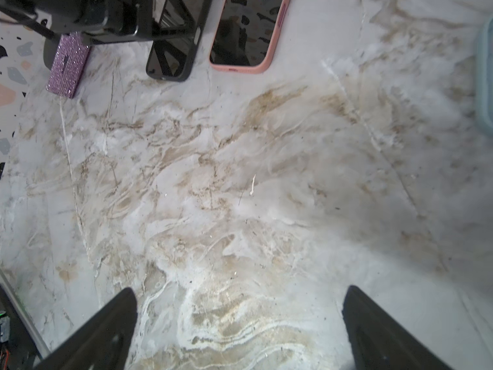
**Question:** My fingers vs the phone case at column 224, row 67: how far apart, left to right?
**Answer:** 1.4 cm left or so.

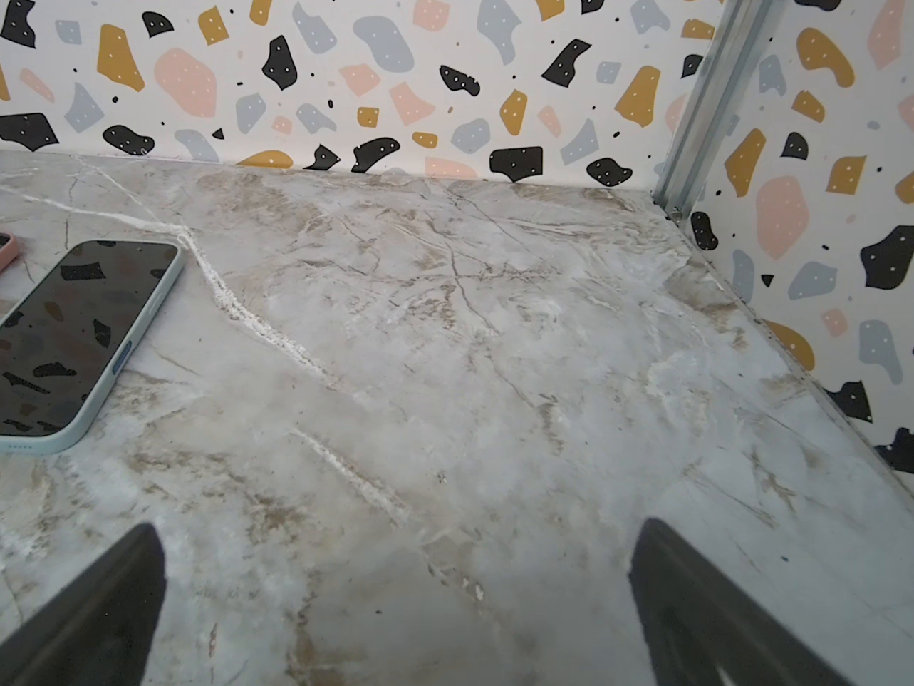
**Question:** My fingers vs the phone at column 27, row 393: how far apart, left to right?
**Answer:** 17.8 cm left or so.

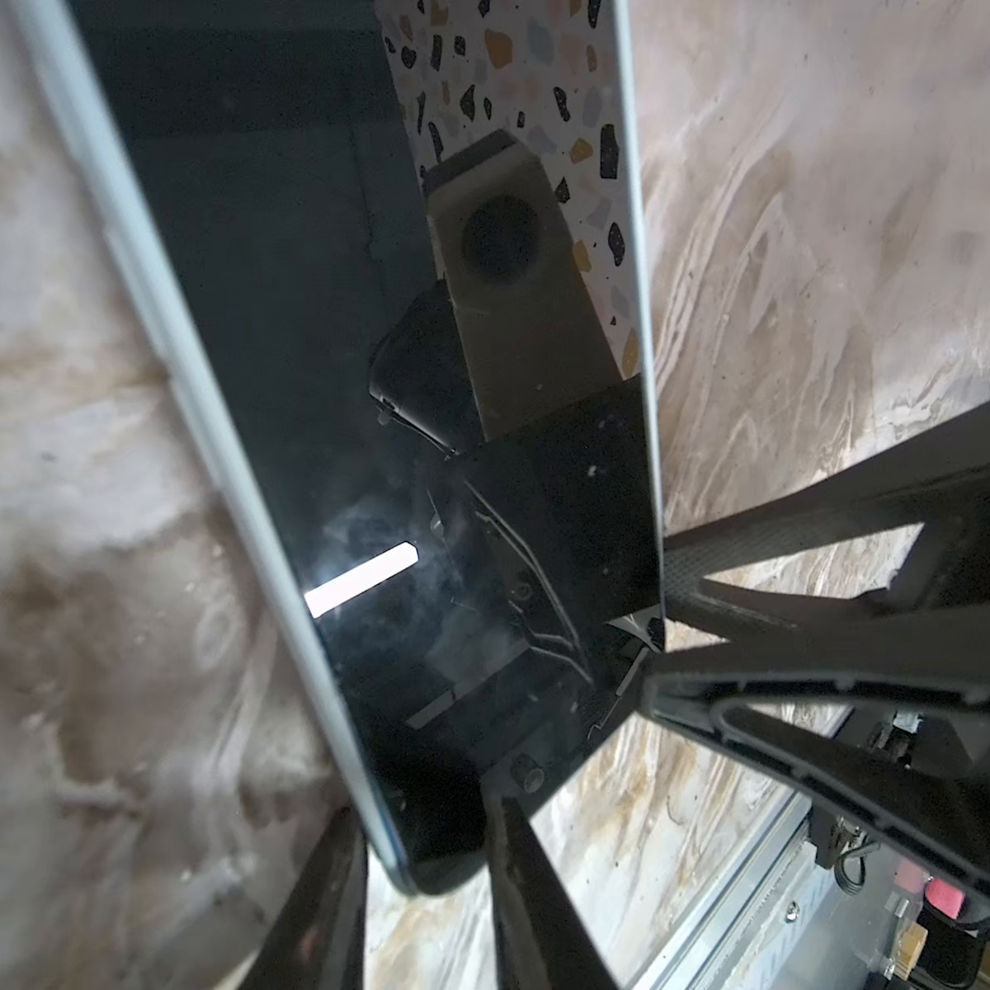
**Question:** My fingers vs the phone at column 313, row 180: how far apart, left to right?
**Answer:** 1.3 cm left or so.

